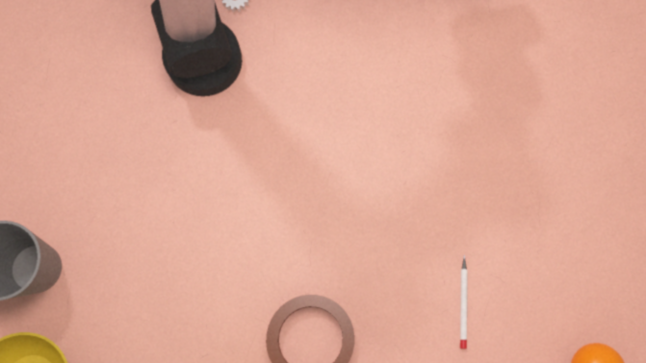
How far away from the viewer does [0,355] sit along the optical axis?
2.857 feet

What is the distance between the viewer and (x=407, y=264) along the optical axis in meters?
0.904

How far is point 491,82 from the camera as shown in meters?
0.951

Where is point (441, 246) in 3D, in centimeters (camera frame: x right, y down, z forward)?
(14.8, 8.2, 90.8)

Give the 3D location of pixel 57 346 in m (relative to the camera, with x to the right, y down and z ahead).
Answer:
(-0.301, 0.186, 0.853)

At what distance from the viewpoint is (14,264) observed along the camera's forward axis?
0.905m

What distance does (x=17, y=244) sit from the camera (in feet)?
2.913

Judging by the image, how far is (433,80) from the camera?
953mm

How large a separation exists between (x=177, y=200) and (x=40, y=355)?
237 mm

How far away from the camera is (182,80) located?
0.918 metres

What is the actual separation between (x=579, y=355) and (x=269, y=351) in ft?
1.182

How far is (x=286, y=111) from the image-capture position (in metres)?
0.946

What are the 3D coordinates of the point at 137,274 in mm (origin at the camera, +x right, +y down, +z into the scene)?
(-225, 113, 905)

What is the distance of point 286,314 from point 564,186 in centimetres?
38.6

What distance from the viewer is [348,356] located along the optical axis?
2.820 feet
